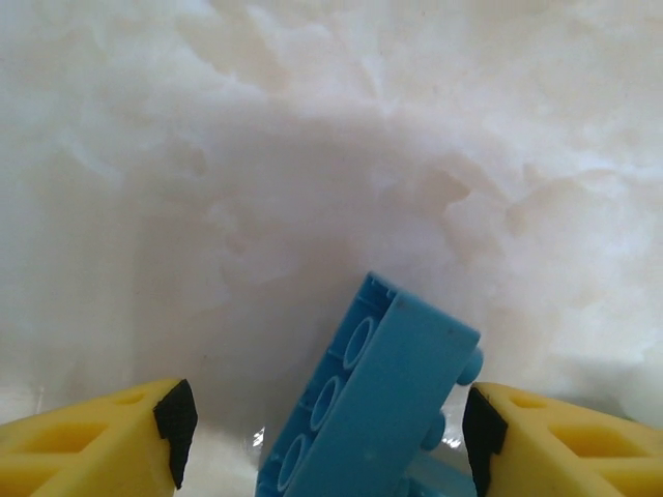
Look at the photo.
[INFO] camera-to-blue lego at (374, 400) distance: 7.7 cm
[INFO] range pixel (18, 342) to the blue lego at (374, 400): 9.2 cm
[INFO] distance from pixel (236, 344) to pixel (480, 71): 9.6 cm
